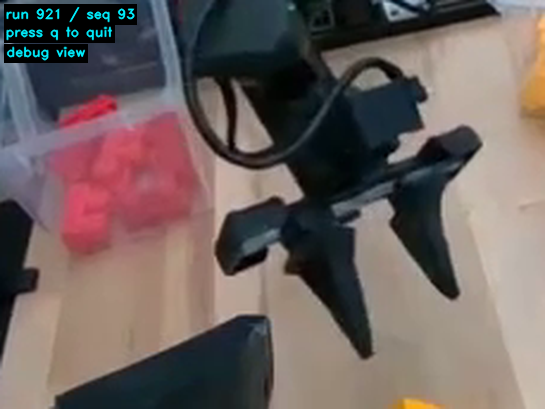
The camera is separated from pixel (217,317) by 69 centimetres.
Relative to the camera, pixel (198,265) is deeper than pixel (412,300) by 10 centimetres.
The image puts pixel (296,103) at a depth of 45 centimetres.
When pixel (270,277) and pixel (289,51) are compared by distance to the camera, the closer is pixel (289,51).
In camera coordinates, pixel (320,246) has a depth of 44 centimetres.
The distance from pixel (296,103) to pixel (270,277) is 28 centimetres.
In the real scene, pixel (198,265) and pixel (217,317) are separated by 7 centimetres, point to point.
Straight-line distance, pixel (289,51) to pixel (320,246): 11 centimetres.
